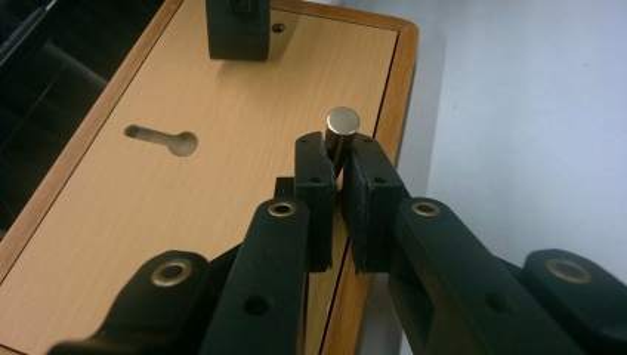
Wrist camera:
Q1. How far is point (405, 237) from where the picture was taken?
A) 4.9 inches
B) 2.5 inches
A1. B

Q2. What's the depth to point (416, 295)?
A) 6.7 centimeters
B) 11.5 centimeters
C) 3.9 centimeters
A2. A

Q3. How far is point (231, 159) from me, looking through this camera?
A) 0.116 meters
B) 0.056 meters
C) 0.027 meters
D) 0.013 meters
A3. A

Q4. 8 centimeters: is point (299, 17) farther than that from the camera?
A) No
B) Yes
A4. B

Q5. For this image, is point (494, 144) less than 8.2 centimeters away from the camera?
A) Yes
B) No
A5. B

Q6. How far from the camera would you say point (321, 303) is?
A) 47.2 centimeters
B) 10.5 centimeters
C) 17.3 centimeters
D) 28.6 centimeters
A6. B

